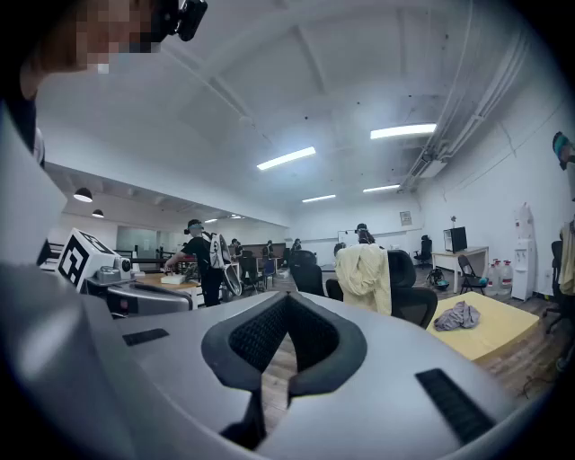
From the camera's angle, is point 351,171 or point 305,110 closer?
point 305,110

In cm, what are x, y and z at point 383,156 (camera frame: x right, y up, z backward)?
(292.9, 216.6, -346.8)

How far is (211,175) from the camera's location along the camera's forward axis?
3447mm

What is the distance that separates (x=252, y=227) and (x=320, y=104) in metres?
5.414

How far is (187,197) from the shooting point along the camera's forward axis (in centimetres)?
285.8

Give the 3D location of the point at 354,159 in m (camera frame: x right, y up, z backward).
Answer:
(2.051, 2.098, -3.781)

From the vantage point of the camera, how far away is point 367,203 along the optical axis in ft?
17.893

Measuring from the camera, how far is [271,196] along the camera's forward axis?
5851 mm

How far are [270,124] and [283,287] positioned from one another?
4594 mm

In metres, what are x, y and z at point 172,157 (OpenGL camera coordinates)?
(-2.792, 1.653, -2.474)

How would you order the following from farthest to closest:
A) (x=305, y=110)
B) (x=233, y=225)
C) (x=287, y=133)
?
1. (x=233, y=225)
2. (x=287, y=133)
3. (x=305, y=110)

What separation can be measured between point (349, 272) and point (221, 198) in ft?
13.441

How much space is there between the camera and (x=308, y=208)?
651.6 cm

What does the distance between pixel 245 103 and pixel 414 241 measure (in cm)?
728.2

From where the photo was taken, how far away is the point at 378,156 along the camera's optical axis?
3.506 metres

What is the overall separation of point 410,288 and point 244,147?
164.81 inches

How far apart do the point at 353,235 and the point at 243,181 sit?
16.236ft

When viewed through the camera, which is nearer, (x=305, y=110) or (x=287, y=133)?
(x=305, y=110)

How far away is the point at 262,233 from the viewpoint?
6284mm

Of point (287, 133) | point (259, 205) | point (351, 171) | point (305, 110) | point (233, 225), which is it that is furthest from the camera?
point (233, 225)

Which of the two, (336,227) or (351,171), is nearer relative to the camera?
(351,171)

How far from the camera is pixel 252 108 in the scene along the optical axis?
87.76 inches

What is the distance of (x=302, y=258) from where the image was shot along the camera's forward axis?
1613 millimetres
